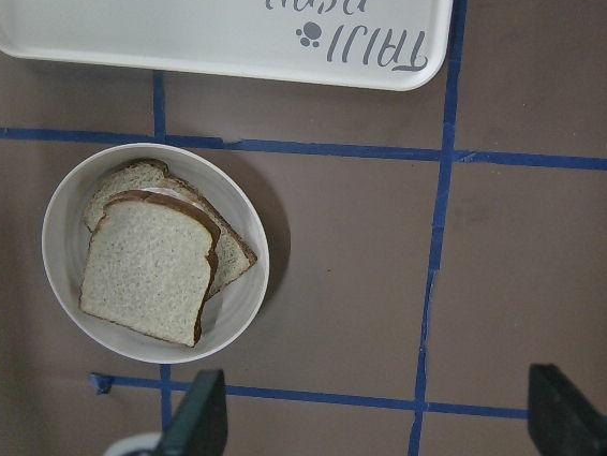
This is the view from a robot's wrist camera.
* **width (the plate @ (231, 310)):** 7.9 inches
* **the bread @ (152, 258) measured width:** 4.2 inches
* **the bread @ (152, 258) observed depth:** 16.4 inches
